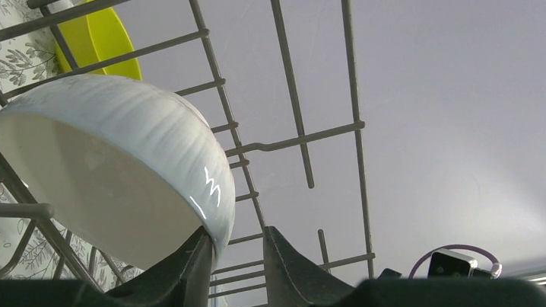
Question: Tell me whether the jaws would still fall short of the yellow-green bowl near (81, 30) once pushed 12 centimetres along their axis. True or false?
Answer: True.

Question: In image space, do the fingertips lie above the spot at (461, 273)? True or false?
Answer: True.

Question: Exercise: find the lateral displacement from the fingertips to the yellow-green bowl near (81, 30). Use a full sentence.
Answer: Lining my fingers up with the yellow-green bowl near (81, 30) takes a sideways move of 14.3 centimetres to the left.

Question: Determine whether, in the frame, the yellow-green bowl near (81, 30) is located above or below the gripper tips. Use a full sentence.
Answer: The yellow-green bowl near (81, 30) appears above the gripper tips in the frame.

